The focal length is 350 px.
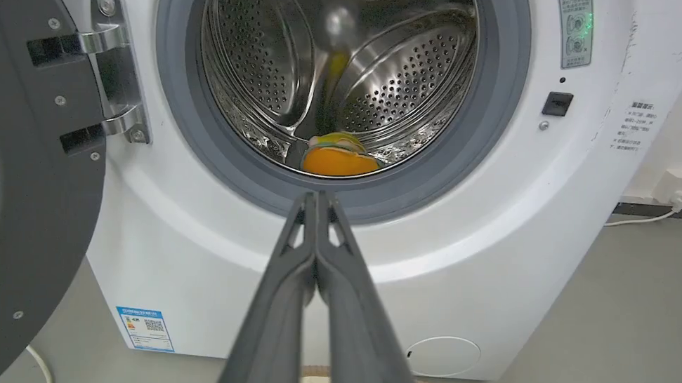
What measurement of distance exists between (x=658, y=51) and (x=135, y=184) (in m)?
0.51

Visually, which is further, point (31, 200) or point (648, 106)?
point (648, 106)

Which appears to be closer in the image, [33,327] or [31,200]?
[31,200]

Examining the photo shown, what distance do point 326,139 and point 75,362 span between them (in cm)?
56.4

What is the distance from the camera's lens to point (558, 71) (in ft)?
1.01

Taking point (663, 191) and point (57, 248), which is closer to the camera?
point (57, 248)

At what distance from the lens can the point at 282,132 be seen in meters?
0.74

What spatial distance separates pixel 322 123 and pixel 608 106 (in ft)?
1.74

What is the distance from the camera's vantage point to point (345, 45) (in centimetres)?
66.7

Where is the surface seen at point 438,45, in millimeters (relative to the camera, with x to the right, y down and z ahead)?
(188, -283, 664)

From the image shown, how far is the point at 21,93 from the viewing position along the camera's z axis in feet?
0.76

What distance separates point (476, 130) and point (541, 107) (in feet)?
0.20

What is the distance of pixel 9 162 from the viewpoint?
23.7 cm

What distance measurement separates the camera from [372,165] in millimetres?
550

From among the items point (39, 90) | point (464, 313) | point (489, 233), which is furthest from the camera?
point (464, 313)

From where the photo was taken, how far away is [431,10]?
630 mm

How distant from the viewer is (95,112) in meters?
0.28

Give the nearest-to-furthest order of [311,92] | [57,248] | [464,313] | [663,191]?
[57,248]
[464,313]
[311,92]
[663,191]

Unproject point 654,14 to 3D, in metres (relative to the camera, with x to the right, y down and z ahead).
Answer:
(0.246, -0.139, 0.263)

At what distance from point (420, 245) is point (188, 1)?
352mm

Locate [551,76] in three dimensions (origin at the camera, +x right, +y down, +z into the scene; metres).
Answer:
(0.190, -0.104, 0.311)

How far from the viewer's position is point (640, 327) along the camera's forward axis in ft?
2.33

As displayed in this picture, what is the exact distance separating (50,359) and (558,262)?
0.78 metres
